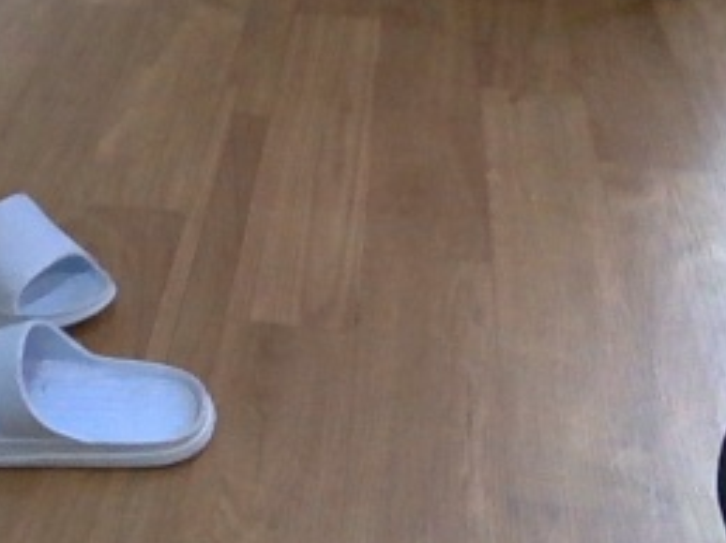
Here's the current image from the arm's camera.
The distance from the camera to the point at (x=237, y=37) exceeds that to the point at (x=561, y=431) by 0.456 meters.
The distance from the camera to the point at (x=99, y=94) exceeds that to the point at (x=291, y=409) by 0.340 meters.
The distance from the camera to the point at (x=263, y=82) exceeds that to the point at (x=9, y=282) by 0.366 meters.
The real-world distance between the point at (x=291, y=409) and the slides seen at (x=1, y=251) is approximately 0.256 meters.
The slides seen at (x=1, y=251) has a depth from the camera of 0.845 meters.
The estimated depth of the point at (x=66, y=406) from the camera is 0.748 meters.
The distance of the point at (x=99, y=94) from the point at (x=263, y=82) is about 0.175 meters.
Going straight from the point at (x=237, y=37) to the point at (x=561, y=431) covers 0.654 meters.
